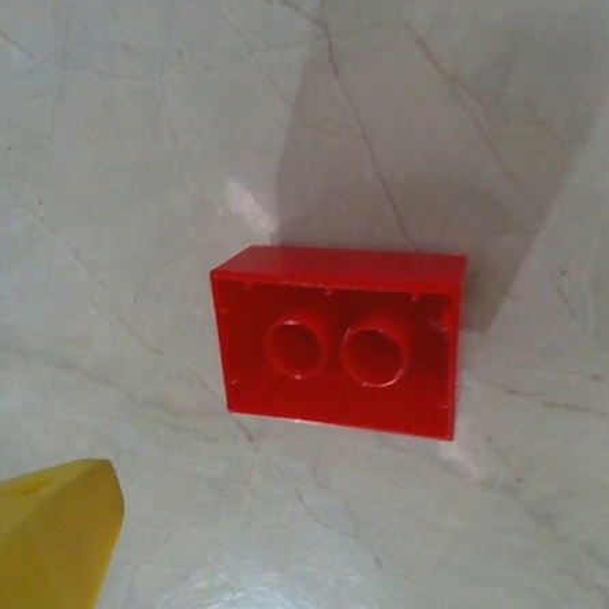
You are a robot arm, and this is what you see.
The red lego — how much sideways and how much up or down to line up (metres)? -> Left 0.007 m, then up 0.012 m
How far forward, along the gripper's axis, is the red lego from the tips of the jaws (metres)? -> Around 0.026 m
